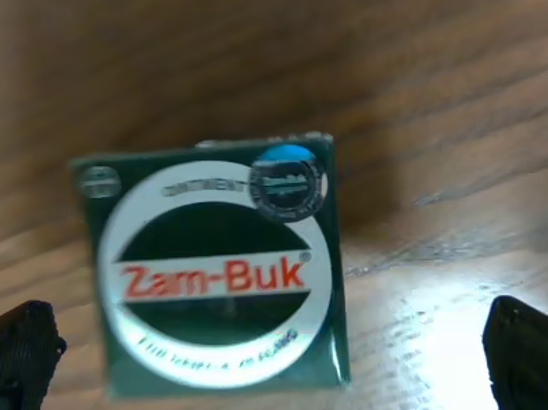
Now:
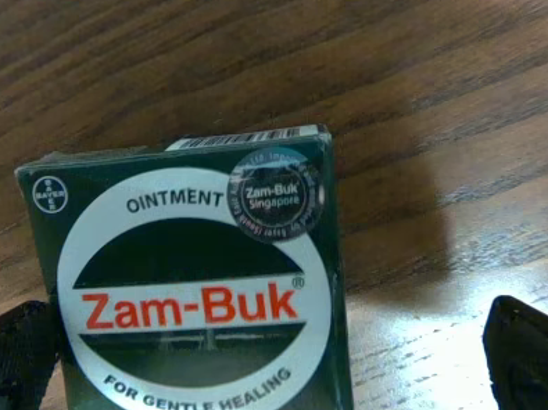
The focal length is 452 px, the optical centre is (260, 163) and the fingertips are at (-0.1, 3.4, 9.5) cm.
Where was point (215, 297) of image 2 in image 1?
[236, 269]
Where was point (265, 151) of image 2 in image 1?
[280, 148]
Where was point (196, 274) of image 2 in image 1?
[220, 250]
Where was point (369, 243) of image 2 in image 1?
[363, 233]
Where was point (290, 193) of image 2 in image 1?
[300, 182]
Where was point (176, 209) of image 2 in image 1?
[206, 195]
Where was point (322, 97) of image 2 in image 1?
[323, 108]
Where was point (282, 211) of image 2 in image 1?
[293, 196]
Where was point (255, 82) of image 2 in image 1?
[268, 94]
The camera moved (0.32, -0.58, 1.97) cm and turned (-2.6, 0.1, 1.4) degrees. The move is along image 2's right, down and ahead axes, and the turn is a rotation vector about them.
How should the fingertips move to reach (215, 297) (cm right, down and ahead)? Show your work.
Match in image 1: (236, 269)
Lens distortion: small
With the camera's turn undone = (236, 269) rotated by (2.6, -0.1, -1.4) degrees = (238, 248)
Parallax in y = 248 - 297 = -49 px
Pixels from centre = 248 - 163 = 85 px
Depth = (focal length * move down - pixels from centre * move ahead) / parallax = (452 * (-0.58) - 85 * 1.97) / (-49) = (-262.16 - 167.45) / (-49) = -429.61 / (-49) = 8.8 cm
Right of the camera = (x - centre x) * depth / focal length = (215 - 260) * 8.8 / 452 = -0.9 cm
Down from the camera = (y - centre y) * depth / focal length = (297 - 163) * 8.8 / 452 = 2.6 cm
Offset = (right, down, depth) - fingertips = (-0.9, 2.6, 8.8) - (-0.1, 3.4, 9.5) = (-0.8, -0.8, -0.7) cm
Would the fingertips close on that exact spot? yes
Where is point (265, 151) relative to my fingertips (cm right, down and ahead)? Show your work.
Match in image 1: (280, 148)
Lens distortion: small
With the camera's turn undone = (280, 148) rotated by (2.6, -0.1, -1.4) degrees = (279, 127)
Parallax in y = 127 - 151 = -24 px
Pixels from centre = 127 - 163 = -36 px
Depth = (focal length * move down - pixels from centre * move ahead) / parallax = (452 * (-0.58) - (-36) * 1.97) / (-24) = (-262.16 - (-70.92)) / (-24) = -191.24 / (-24) = 8.0 cm
Right of the camera = (x - centre x) * depth / focal length = (265 - 260) * 8.0 / 452 = 0.1 cm
Down from the camera = (y - centre y) * depth / focal length = (151 - 163) * 8.0 / 452 = -0.2 cm
Offset = (right, down, depth) - fingertips = (0.1, -0.2, 8.0) - (-0.1, 3.4, 9.5) = (0.2, -3.6, -1.5) cm
Would the fingertips close on that exact spot? no
